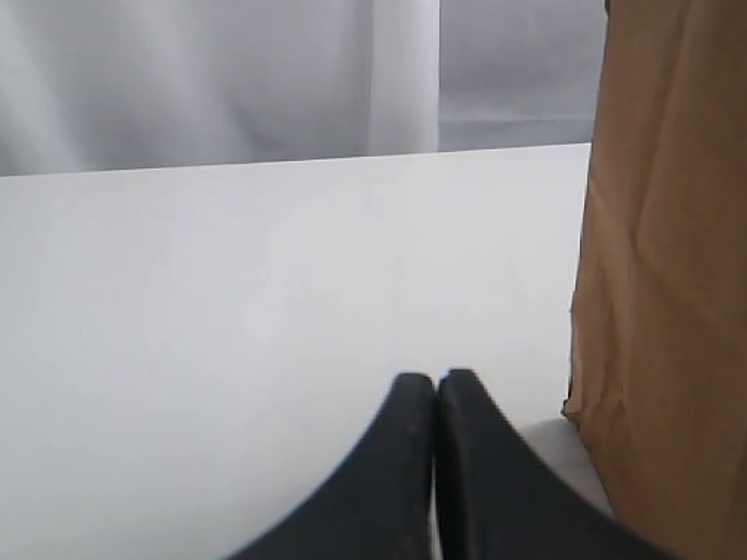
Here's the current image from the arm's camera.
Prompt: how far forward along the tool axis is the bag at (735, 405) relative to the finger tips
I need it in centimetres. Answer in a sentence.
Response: Projected onto the approach axis, the distance from the fingertips to the bag at (735, 405) comes to 7.9 cm.

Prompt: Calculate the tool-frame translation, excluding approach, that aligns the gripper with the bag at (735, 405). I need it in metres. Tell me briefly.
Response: It's 0.085 m to the right and 0.040 m down.

